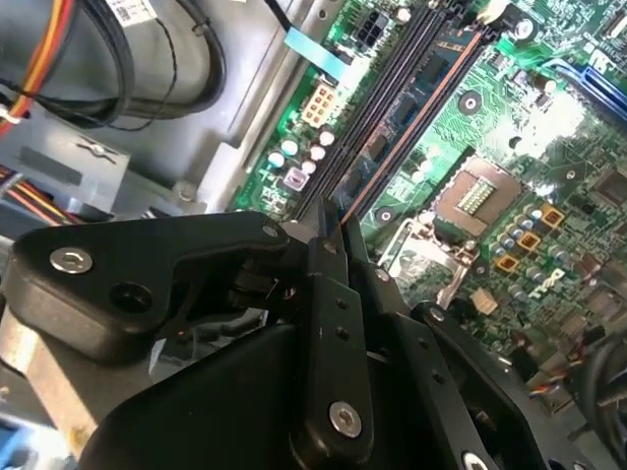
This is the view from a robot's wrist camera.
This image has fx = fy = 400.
<question>Not the pixel distance, the real one: how far is pixel (608,251) from pixel (510,178) (m)? Leave out the unit.</question>
<answer>0.090</answer>
<question>Not the pixel distance, the real one: how far is pixel (170,163) from pixel (210,148) (m)? Leave out the unit.</question>
<answer>0.026</answer>
<question>Not the pixel distance, the real one: how far is pixel (237,227) from pixel (228,414) (m)? Leave out the unit.</question>
<answer>0.052</answer>
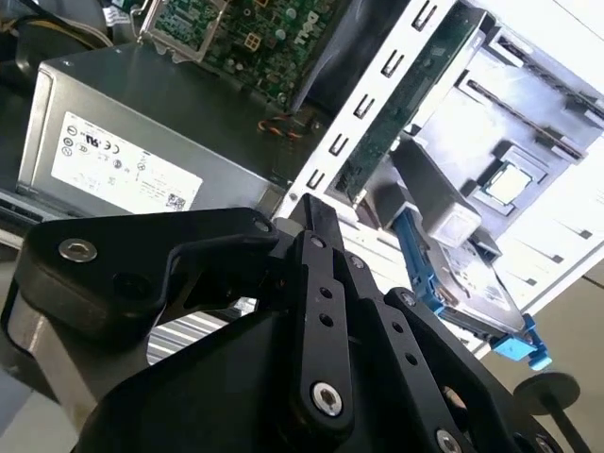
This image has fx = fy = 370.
<question>Not the pixel distance, the real one: how far is pixel (453,162) from pixel (413,321) (m)? Leave out the unit.</question>
<answer>0.295</answer>
<question>Not the pixel distance, the real one: how far is pixel (341,75) from pixel (528,343) (m)? Leave out the unit.</question>
<answer>0.249</answer>
<question>Not the pixel distance, the real one: how far is pixel (393,275) from pixel (86,117) (m)? Leave out the unit.</question>
<answer>0.356</answer>
